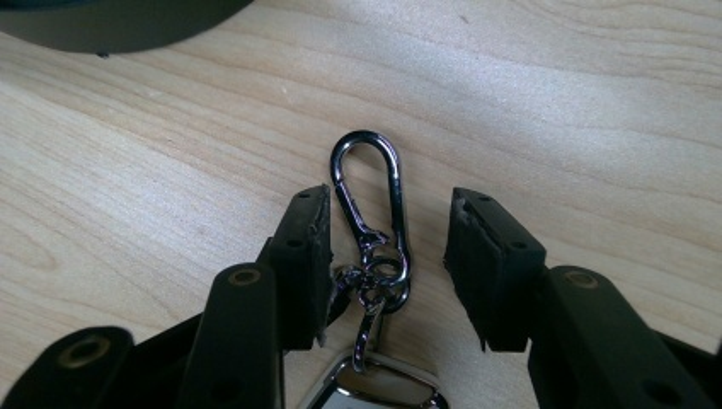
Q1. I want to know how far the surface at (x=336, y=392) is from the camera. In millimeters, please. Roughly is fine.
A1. Approximately 104mm

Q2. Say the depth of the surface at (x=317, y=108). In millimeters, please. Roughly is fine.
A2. Approximately 112mm

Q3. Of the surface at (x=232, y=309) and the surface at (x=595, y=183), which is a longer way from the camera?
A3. The surface at (x=595, y=183)

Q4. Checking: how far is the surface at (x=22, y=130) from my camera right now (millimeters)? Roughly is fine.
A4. Approximately 114mm

